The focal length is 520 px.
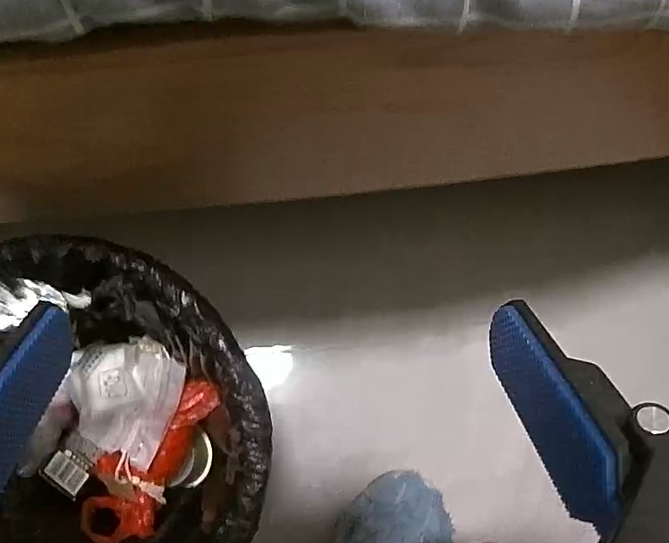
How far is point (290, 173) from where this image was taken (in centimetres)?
31.8

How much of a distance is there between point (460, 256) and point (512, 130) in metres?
0.325

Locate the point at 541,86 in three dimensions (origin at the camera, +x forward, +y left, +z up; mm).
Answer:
(266, -120, 99)

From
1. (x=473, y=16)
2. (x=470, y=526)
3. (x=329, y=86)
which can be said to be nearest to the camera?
(x=473, y=16)

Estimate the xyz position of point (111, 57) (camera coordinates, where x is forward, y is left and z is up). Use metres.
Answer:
(0.188, 0.092, 0.087)

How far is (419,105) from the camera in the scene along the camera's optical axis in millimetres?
265

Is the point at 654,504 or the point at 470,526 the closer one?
the point at 654,504

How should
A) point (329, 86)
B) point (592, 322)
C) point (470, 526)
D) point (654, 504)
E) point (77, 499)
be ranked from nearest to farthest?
point (654, 504)
point (329, 86)
point (77, 499)
point (470, 526)
point (592, 322)

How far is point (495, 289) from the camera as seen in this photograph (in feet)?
2.033

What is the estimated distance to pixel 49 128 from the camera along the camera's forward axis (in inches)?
8.93

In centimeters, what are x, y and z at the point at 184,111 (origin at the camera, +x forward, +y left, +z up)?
(23.5, 7.2, 7.6)

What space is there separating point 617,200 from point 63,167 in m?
0.697

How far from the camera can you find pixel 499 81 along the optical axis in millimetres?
256

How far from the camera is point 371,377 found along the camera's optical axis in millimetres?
578

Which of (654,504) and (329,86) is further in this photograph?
(329,86)

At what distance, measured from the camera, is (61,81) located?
195 mm

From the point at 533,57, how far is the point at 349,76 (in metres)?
0.099

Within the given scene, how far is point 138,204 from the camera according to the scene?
12.90 inches

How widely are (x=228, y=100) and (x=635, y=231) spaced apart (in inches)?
25.57

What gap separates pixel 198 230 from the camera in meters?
0.597

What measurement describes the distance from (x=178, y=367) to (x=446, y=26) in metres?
0.359

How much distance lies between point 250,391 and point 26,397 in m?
0.229

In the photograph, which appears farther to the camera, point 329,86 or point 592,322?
point 592,322
